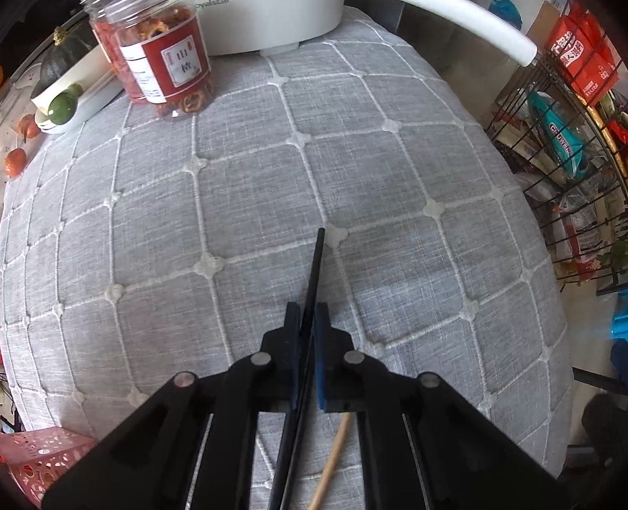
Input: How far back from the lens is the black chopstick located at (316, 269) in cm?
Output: 13.3 centimeters
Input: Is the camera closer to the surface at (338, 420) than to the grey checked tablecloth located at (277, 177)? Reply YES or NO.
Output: YES
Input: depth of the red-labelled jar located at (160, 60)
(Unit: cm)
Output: 9.6 centimeters
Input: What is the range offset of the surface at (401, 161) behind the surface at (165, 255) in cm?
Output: 2.6 centimeters
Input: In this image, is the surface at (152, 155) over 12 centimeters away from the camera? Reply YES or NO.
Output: YES
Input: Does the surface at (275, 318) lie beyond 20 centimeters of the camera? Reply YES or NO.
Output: NO
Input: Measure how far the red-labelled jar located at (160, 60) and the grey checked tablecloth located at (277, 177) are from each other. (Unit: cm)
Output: 11.6 centimeters
